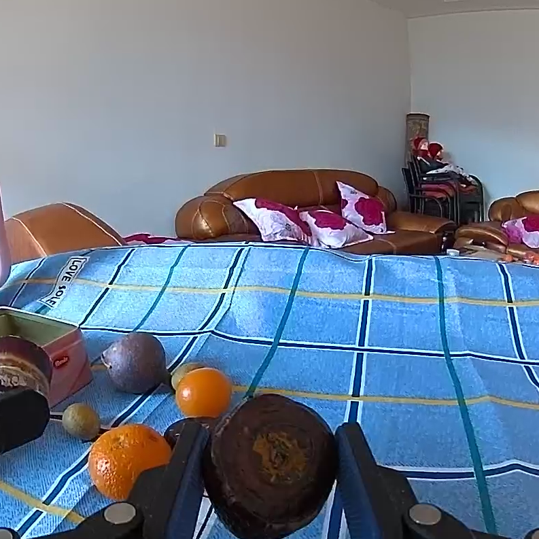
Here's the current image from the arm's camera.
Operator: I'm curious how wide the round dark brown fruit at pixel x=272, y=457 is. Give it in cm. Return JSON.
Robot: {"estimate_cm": 3.8}
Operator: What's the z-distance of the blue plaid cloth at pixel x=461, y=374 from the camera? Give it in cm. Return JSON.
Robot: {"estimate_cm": 31.4}
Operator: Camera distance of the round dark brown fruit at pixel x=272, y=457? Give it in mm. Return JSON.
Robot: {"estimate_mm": 105}
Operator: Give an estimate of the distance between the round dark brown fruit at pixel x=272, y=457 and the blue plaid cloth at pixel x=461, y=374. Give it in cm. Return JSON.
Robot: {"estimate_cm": 26.1}
